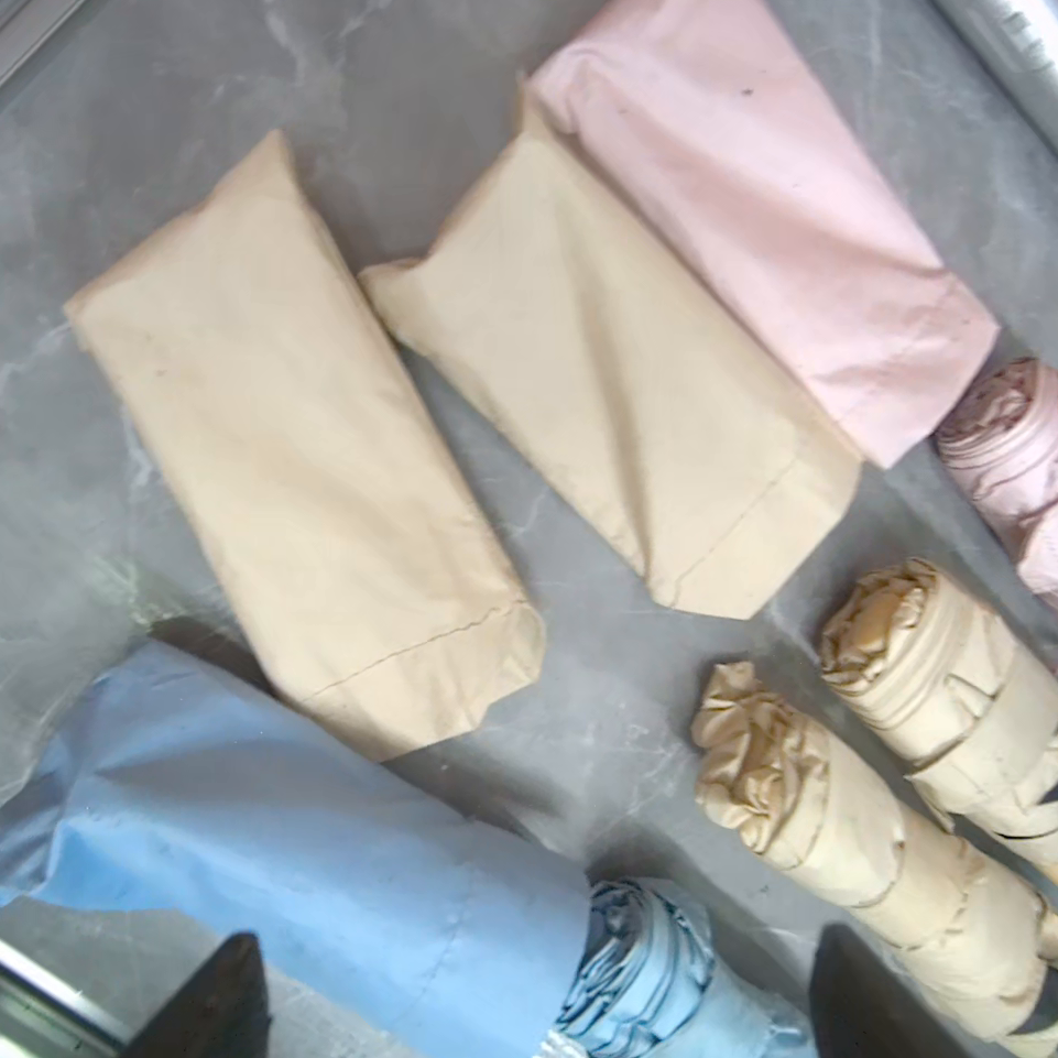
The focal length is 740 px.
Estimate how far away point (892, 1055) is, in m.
0.074
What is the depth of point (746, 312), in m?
0.256
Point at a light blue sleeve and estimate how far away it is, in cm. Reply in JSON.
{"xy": [197, 803], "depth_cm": 19.8}
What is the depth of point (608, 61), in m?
0.238
